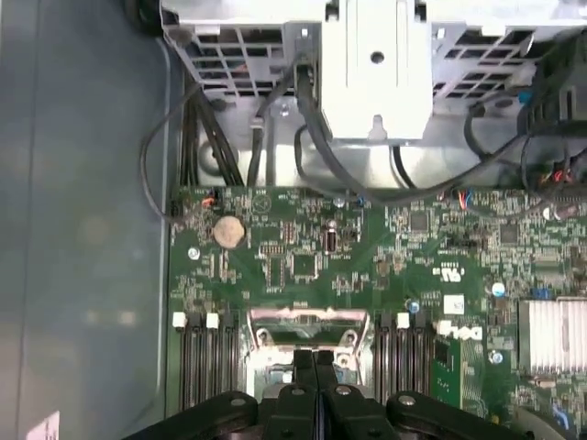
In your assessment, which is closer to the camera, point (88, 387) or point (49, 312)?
point (49, 312)

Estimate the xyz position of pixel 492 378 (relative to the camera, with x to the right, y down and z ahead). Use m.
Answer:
(0.128, 0.098, 0.229)

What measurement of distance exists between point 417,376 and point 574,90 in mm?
176

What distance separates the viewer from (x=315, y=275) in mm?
235

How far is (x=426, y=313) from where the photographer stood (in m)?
0.230

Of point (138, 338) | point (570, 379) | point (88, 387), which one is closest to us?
point (88, 387)

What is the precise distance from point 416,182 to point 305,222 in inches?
3.23

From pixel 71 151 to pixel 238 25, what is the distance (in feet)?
0.301

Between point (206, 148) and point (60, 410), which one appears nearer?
point (60, 410)

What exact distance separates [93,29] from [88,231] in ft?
0.276

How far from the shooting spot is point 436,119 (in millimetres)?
253

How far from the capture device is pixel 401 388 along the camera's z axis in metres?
0.228

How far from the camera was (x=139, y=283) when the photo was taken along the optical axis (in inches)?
7.95

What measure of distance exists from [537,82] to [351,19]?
0.343 ft

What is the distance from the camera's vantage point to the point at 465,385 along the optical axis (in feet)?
0.753

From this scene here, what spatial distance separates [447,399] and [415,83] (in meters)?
0.173

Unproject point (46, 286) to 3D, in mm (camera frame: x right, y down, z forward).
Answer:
(-84, 21, 124)

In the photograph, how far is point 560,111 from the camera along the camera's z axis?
0.535ft

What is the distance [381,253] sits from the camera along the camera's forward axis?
235mm

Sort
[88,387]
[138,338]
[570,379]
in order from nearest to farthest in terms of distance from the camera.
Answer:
[88,387], [138,338], [570,379]

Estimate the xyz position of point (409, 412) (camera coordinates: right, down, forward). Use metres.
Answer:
(0.034, 0.054, 0.102)

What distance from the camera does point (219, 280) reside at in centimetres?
23.7

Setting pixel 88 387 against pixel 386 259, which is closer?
pixel 88 387
